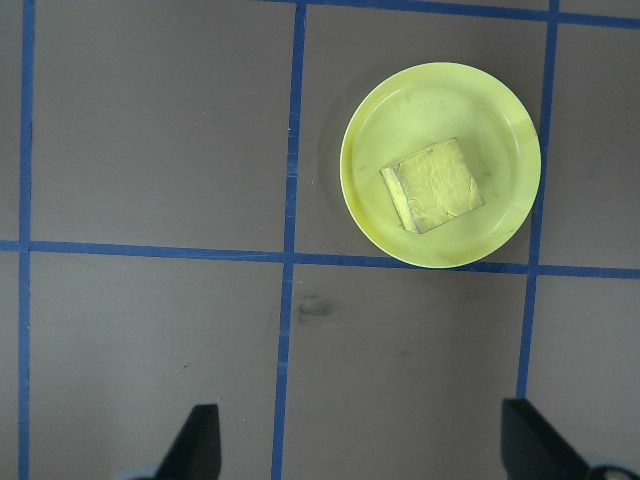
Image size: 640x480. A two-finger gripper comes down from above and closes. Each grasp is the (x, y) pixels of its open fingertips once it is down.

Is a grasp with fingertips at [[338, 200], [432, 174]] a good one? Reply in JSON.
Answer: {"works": false, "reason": "finger_hits_object"}

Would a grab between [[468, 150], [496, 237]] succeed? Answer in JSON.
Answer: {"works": false, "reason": "slips"}

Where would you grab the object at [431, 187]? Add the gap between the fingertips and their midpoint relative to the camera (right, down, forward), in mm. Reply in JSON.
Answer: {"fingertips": [[384, 212], [467, 156]], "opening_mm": 89, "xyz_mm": [90, -48, 410]}

